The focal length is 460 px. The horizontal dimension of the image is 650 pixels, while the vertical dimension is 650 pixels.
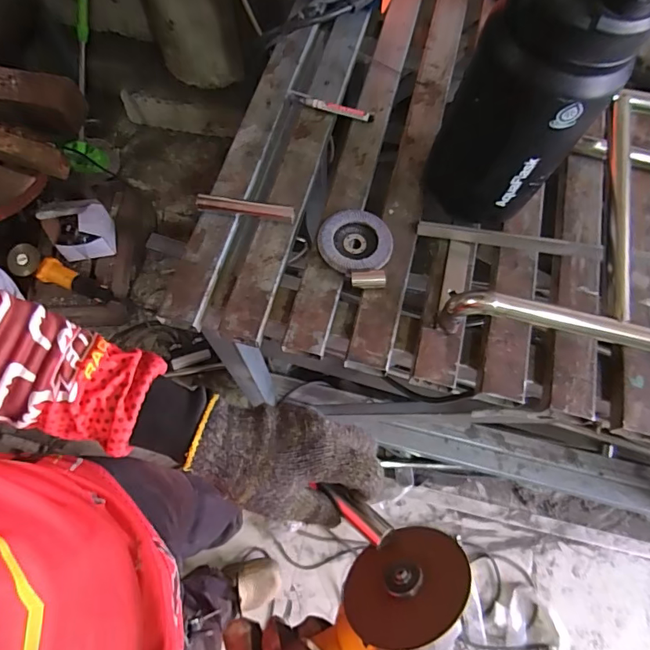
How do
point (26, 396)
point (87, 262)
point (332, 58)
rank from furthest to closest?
1. point (87, 262)
2. point (332, 58)
3. point (26, 396)

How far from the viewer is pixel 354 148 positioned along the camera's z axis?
627 mm

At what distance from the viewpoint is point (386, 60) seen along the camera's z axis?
2.256 feet

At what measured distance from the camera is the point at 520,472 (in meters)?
1.099

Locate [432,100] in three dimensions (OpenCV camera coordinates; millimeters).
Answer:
(155, -323, 664)

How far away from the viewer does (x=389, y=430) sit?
3.700ft

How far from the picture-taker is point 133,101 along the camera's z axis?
1.524 meters

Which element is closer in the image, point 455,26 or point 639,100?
point 639,100

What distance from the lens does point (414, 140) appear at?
0.642 m

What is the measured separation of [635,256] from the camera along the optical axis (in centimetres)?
53.8

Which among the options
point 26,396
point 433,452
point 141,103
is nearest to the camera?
point 26,396

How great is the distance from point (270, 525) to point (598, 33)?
3.786 feet

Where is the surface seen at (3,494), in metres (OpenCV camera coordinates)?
(-0.204, 0.107, 0.294)

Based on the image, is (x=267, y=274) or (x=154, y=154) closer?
(x=267, y=274)

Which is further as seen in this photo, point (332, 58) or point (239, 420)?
point (332, 58)

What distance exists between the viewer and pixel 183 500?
0.768m

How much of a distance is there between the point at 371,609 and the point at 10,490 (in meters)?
0.255

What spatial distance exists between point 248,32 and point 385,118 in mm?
854

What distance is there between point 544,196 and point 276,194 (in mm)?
349

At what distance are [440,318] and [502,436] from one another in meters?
0.694

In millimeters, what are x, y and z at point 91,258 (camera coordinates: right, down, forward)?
(-665, -190, 1320)

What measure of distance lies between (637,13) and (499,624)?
4.015 ft

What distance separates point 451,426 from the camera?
3.633 feet
